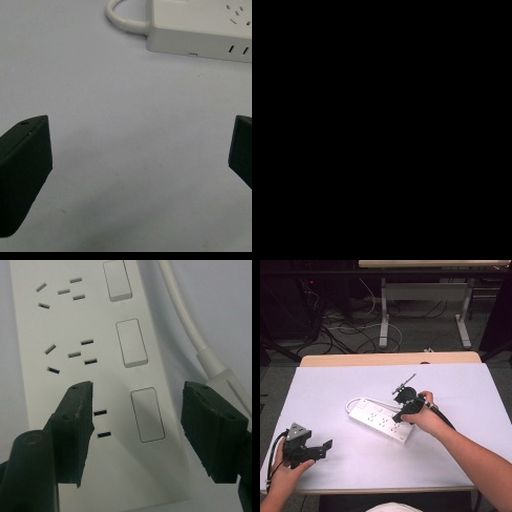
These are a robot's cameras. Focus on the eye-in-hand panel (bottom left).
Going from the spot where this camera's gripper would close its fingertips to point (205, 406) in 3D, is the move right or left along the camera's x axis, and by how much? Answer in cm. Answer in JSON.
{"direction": "right", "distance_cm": 2.3}

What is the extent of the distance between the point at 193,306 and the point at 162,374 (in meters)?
0.067

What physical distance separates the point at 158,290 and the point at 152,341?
0.056 metres

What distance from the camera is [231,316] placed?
16.5cm

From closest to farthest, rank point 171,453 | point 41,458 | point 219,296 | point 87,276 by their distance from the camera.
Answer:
point 41,458
point 171,453
point 87,276
point 219,296

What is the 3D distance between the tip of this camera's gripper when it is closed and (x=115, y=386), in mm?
24

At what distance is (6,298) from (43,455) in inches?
6.27

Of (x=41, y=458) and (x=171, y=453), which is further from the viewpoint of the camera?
(x=171, y=453)

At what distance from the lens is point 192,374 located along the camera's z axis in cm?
15.8

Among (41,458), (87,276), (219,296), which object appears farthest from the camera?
(219,296)

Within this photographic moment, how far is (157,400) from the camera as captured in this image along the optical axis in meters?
0.131

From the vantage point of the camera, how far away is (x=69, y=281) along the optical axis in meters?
0.148

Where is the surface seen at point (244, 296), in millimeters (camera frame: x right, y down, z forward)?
(85, -65, 167)

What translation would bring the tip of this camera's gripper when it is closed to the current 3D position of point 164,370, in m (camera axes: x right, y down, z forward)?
(0.018, -0.015, 0.021)

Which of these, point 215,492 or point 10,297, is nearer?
point 215,492

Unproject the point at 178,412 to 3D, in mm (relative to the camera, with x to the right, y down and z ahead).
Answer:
(33, 17, 149)

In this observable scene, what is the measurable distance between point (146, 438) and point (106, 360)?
5.1 centimetres

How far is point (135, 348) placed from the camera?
0.447 ft

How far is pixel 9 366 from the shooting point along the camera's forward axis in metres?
0.164

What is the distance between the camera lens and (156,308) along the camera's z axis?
0.167m

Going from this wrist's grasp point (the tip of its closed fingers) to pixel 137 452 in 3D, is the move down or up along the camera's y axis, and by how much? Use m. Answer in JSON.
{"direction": "down", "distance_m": 0.030}

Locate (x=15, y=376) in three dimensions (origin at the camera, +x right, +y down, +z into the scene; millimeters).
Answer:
(-80, -6, 162)

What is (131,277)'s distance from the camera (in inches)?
5.73

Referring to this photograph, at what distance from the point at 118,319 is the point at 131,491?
100 mm

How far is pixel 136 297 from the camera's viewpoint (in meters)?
0.143

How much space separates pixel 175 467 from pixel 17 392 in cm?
11.7

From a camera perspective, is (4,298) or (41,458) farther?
(4,298)
